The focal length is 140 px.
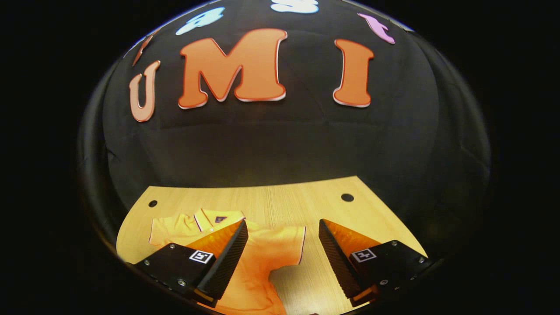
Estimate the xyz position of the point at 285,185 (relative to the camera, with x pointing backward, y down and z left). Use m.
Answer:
(-0.581, 0.118, -0.021)

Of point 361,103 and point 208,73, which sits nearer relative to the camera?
point 208,73

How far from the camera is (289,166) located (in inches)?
21.11

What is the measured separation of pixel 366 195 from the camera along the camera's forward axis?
1.546 ft

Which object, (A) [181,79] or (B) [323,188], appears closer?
(A) [181,79]

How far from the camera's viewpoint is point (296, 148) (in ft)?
1.61

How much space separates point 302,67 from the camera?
1.079ft

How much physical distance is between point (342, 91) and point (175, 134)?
0.61 m

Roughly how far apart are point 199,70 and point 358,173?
79.8cm

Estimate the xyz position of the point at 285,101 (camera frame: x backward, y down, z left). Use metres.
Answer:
(-0.390, -0.205, -0.015)

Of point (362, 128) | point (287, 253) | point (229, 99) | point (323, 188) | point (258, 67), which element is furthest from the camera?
point (323, 188)

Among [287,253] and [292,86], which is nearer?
[287,253]

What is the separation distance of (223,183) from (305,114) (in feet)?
1.45

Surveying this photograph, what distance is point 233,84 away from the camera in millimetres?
338

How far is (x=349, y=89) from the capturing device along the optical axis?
1.221 ft

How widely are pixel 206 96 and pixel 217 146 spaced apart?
19.9cm

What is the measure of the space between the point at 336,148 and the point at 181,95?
23.65 inches

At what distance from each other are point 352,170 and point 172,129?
77.6 centimetres

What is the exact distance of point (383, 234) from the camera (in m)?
0.28

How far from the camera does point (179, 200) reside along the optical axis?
0.45 meters

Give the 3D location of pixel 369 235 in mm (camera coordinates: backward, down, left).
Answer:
(-291, 242, -253)

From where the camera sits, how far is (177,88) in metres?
0.31

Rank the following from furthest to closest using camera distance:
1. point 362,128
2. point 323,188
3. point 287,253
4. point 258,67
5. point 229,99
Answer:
1. point 323,188
2. point 362,128
3. point 229,99
4. point 258,67
5. point 287,253
